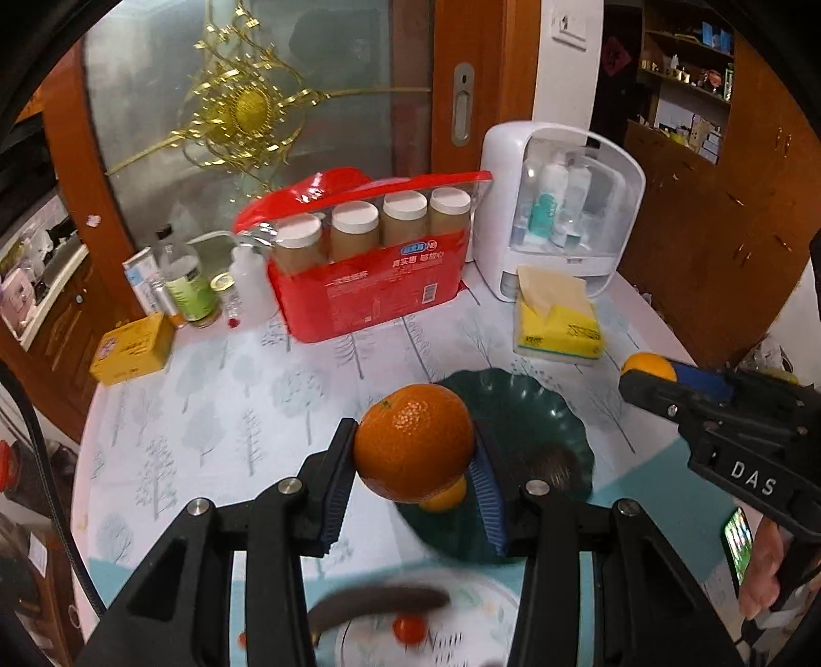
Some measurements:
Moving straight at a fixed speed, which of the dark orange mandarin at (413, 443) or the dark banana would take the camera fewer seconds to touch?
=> The dark orange mandarin
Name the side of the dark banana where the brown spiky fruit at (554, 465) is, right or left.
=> Right
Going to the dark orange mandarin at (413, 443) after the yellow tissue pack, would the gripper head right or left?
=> Left
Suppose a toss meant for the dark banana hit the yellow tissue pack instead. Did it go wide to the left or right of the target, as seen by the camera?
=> Right
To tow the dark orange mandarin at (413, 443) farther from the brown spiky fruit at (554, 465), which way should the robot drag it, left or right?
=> Left
